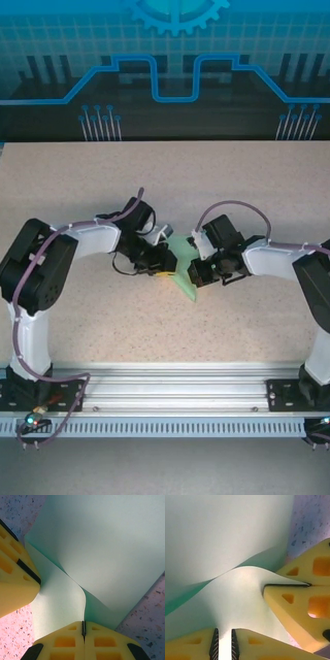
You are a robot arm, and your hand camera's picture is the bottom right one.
If you measured from the camera, how much farther would the point at (270, 548) be than the sheet seen at (167, 498), in centimeters? Roughly is fine. Answer in JSON.
=> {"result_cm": 5}
How much distance separates the camera from the point at (224, 593), in centimeters? Roughly is fine. Answer in JSON.
=> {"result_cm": 10}
Please report the distance between the lens and the point at (296, 619). [centimeters] Roughly is fine. Answer in JSON.
=> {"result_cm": 11}
Is the point at (262, 514) nearer to the point the photo was taken from than the point at (262, 611)? Answer in JSON.
=> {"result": true}
camera to the point at (267, 531) distance pls
[centimeters] Roughly is fine. Answer in JSON.
=> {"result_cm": 11}
